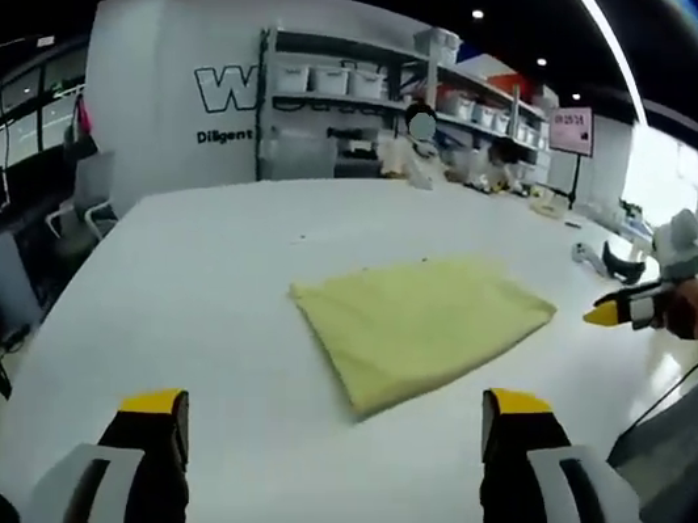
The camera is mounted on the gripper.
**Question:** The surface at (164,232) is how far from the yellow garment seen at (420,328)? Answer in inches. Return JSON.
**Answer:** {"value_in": 22.3}

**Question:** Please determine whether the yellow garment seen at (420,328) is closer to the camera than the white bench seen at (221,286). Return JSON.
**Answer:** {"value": true}

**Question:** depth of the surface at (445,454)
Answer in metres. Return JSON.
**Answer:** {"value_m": 0.178}

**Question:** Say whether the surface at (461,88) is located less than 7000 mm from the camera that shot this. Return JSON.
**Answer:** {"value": true}

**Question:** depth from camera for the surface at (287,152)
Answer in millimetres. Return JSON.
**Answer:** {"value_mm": 1924}

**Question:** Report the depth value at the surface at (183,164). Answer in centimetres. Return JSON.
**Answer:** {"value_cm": 214.2}

